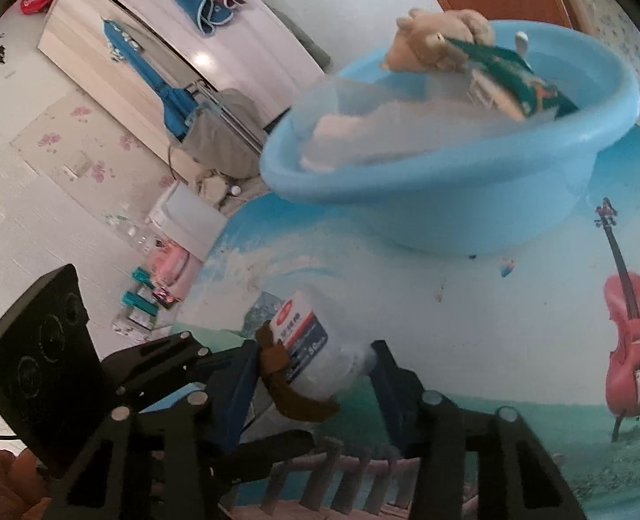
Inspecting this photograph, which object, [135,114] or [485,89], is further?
[135,114]

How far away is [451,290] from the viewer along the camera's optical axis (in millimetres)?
140

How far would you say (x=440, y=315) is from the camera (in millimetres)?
135

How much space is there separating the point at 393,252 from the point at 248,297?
0.146 metres

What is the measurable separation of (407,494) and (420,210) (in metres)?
0.129

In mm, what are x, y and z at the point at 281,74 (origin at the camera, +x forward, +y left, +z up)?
(784, 131, 656)

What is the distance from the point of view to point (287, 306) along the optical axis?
0.127 m

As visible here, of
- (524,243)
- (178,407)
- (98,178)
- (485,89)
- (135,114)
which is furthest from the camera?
(135,114)

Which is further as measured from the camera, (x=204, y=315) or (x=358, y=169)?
(x=204, y=315)

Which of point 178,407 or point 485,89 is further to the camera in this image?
point 485,89

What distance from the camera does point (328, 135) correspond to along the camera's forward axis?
0.425 ft

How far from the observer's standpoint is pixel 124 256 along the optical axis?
72.6 centimetres

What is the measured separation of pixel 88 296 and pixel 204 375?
784 mm

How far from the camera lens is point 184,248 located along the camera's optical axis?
19.60 inches

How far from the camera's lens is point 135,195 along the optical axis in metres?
0.809

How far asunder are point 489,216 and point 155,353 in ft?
0.670

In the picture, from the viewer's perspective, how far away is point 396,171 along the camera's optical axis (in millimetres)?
70

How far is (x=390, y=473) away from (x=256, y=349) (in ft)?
0.293

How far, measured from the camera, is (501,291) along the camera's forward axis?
0.394 feet

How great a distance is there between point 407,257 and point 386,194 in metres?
0.106

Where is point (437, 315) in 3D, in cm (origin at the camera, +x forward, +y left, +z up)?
(13.6, -6.5, -2.9)

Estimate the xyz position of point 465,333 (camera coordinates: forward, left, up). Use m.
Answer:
(0.120, -0.075, -0.036)

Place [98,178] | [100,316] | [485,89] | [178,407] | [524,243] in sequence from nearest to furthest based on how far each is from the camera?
[178,407] < [485,89] < [524,243] < [100,316] < [98,178]
